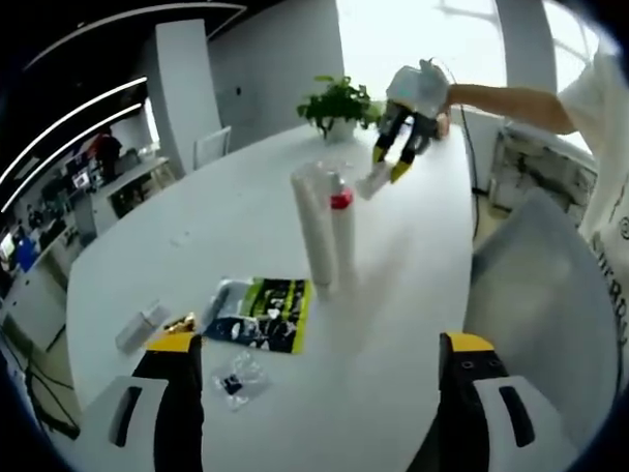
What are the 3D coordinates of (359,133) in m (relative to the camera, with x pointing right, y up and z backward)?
(0.252, 0.585, -1.132)

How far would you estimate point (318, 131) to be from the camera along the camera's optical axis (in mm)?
1271

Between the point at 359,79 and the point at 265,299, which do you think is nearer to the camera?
the point at 265,299

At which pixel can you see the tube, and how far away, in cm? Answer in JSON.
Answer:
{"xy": [373, 180], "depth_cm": 29.7}

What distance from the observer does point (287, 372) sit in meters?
0.220

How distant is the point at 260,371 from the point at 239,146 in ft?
12.283

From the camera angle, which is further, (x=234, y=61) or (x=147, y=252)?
(x=234, y=61)

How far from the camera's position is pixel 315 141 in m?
1.054

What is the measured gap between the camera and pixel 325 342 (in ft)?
0.811

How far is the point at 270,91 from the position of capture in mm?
2518

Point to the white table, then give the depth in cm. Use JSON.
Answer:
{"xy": [244, 196], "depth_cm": 61.6}

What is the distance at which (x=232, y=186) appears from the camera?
698mm

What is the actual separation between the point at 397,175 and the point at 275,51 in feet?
9.806

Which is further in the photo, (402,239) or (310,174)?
(402,239)

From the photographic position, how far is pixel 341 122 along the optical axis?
0.929m

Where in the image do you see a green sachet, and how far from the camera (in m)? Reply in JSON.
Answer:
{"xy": [263, 312], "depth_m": 0.290}

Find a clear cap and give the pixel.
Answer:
[308,222]

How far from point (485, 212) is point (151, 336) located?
237.4 centimetres

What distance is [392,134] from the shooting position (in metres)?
0.307

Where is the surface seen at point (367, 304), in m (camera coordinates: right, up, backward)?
(0.072, -0.093, -0.282)

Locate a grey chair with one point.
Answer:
[534, 289]

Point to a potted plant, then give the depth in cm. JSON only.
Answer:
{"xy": [337, 97], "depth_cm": 85.3}

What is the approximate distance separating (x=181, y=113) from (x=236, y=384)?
300.1 cm
